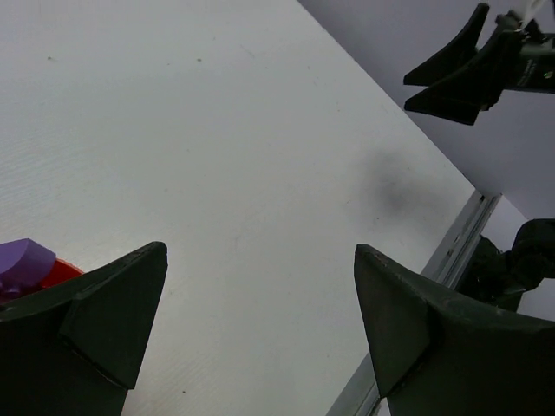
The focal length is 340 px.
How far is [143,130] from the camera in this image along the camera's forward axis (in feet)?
1.414

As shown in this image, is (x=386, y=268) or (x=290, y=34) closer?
(x=386, y=268)

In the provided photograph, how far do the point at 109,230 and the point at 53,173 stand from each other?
3.36 inches

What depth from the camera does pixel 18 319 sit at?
2.60 inches

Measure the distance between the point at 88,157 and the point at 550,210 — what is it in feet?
2.843

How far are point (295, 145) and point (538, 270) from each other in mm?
392

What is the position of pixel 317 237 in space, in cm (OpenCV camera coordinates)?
(6.5, 3.5, 47.1)

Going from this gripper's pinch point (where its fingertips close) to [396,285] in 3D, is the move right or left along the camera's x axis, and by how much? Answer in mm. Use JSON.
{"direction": "right", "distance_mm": 41}

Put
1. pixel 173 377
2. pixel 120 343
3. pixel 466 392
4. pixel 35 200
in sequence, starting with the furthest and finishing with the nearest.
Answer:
pixel 35 200 → pixel 173 377 → pixel 120 343 → pixel 466 392

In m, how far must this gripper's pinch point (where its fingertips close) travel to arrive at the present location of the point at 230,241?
0.263

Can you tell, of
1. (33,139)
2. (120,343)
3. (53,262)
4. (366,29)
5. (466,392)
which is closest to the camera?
(466,392)

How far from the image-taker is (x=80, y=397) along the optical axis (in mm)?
85

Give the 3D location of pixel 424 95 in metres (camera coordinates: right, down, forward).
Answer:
(0.182, -0.137, 0.400)

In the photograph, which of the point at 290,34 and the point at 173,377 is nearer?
the point at 173,377

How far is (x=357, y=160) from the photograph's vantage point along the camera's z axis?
1.948 feet

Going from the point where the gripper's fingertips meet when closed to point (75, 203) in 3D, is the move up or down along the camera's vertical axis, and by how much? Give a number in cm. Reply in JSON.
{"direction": "up", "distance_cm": 2.5}

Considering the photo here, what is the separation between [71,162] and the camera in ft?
1.212

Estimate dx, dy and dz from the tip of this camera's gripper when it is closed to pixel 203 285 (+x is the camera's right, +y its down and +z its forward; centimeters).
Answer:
(-6.8, 6.3, 21.8)

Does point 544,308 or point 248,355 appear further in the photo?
point 544,308

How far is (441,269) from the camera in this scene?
1.823 feet

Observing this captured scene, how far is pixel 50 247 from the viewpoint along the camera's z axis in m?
0.320

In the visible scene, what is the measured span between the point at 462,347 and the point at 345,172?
516mm

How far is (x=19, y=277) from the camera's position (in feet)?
0.674

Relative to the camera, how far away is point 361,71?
761 millimetres

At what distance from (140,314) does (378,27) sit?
0.840 meters

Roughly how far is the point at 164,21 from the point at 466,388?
0.632 m

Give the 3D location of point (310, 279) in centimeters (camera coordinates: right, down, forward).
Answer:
(5.0, 8.6, 43.2)
